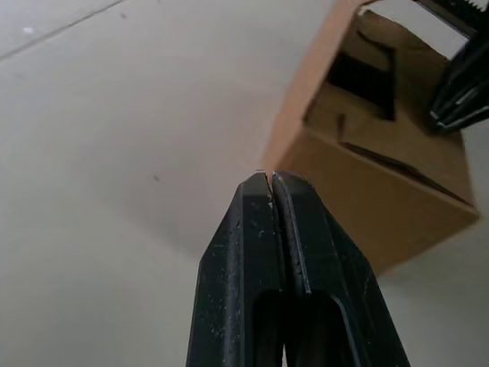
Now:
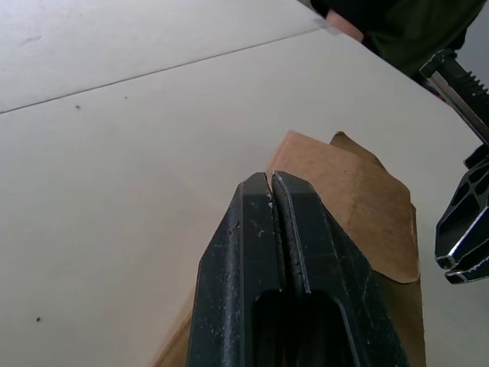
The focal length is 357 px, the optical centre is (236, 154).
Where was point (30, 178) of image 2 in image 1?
[108, 79]
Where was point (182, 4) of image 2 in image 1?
out of view
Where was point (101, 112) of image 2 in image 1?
[143, 17]
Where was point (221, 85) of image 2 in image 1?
out of view
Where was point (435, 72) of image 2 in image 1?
moved
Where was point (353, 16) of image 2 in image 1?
out of view
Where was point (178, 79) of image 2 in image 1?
out of view
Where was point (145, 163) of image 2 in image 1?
[195, 57]
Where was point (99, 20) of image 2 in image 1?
out of view
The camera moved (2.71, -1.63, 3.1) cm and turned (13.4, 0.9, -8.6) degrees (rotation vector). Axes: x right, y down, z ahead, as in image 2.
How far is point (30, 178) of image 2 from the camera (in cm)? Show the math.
Match in image 1: (108, 79)
Lens distortion: small
Corrected for the turn = (108, 79) rotated by (-13.4, -0.9, 8.6) degrees = (111, 145)
Disparity in x = 111 − 30 = 81 px
Pixels from centre = 111 − 236 = -125 px
Depth = (focal length × move right − pixels from centre × move ahead) ÷ disparity = (357 × 2.71 − (-125) × 3.1) ÷ 81 = (967.47 − (-387.5)) ÷ 81 = 1354.97 ÷ 81 = 16.7 cm
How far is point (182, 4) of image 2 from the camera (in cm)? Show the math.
Match in image 1: out of view, so can't triangulate
Depth by eye ≈ 37.7 cm
